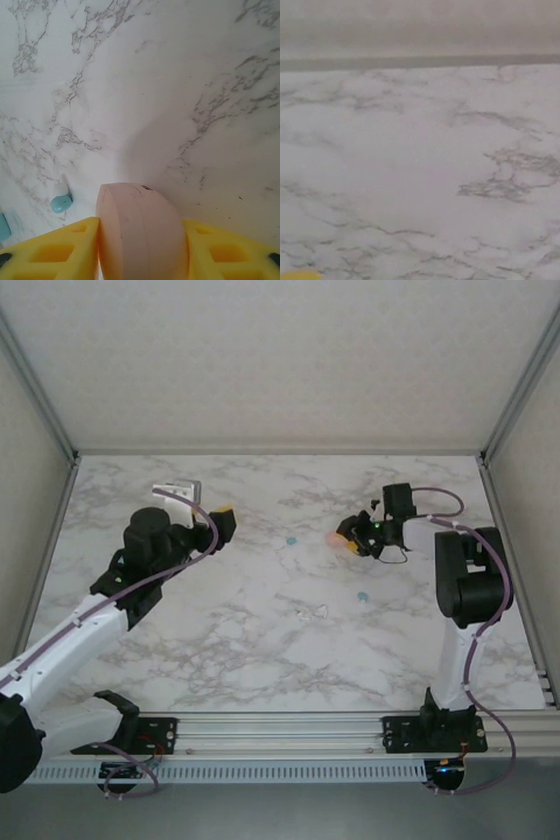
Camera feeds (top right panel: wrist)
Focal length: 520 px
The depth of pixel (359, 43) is 58 cm.
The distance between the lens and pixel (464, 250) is 41 cm.
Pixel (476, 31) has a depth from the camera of 60 cm.
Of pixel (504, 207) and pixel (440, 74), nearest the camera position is pixel (504, 207).
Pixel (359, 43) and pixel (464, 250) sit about 27 cm from each other.
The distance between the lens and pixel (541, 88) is 58 cm.
